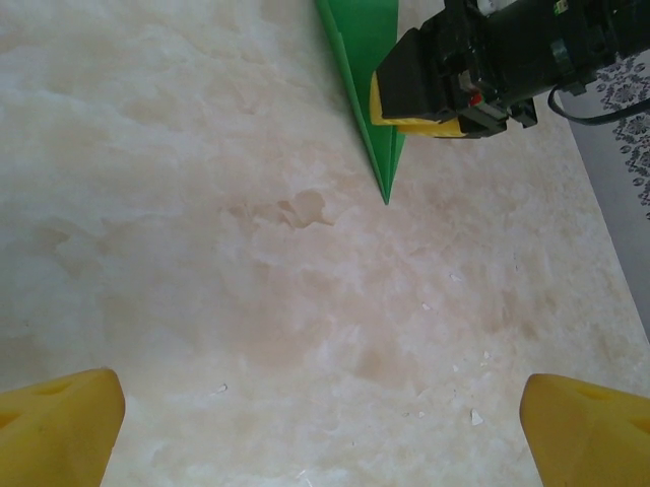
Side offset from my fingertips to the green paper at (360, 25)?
1.3 in right

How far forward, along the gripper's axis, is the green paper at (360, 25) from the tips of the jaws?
12.3 in

